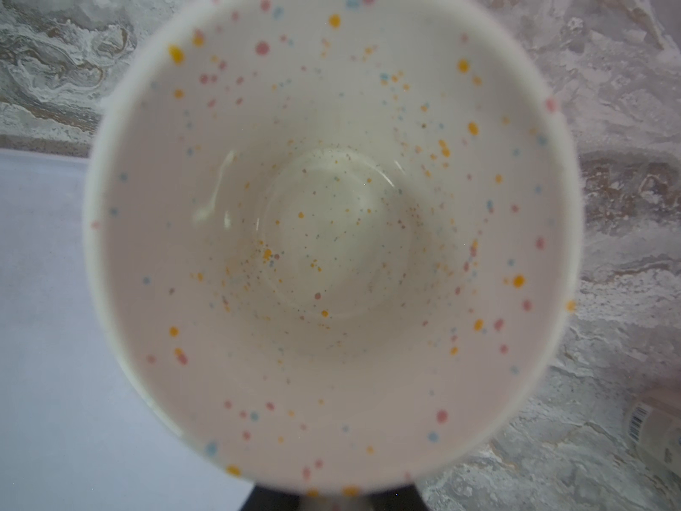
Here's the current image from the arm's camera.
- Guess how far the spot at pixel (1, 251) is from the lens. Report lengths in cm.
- 17 centimeters
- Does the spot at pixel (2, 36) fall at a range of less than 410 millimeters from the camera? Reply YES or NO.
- YES
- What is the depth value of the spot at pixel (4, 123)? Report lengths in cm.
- 17 centimeters
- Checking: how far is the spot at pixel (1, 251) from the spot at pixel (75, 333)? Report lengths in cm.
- 7 centimeters
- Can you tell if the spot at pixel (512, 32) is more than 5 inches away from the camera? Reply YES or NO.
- YES
